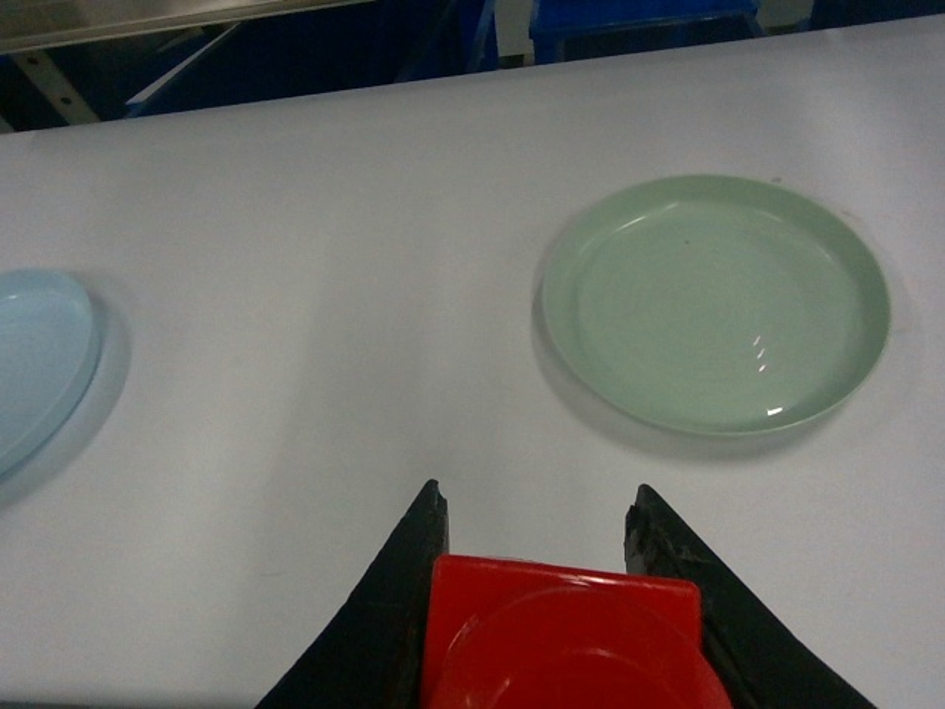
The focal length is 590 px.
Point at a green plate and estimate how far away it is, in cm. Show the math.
Position in the image: (715, 303)
Edge pixels: (539, 306), (889, 306)
Span in the image = 889 − 539 = 350 px
Real span ≈ 18.7 cm
Depth = focal length × real span / span in the image = 590 × 18.7 / 350 = 31.5 cm
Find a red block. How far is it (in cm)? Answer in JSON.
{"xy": [570, 635], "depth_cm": 6.4}
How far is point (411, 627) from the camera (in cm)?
6.6
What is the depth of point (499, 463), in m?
0.313
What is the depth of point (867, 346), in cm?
30.3
